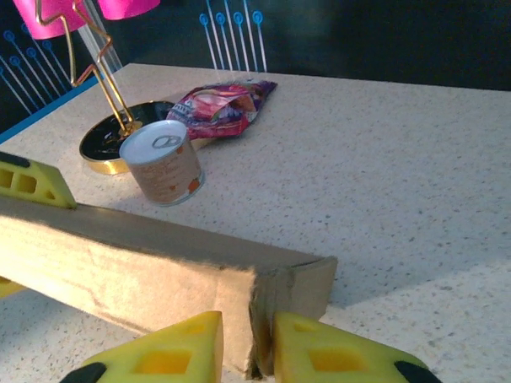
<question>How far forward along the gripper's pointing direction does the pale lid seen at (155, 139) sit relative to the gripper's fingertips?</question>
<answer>10.9 inches.</answer>
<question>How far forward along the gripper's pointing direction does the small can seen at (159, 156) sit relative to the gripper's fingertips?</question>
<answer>9.6 inches.</answer>
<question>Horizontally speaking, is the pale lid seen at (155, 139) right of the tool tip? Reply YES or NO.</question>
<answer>NO.</answer>
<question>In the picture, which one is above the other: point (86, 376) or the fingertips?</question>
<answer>The fingertips.</answer>
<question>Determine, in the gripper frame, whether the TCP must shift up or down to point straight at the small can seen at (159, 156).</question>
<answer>Down.</answer>
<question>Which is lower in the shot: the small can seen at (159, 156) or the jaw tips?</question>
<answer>The jaw tips.</answer>
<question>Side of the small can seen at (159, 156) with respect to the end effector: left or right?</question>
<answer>Left.</answer>
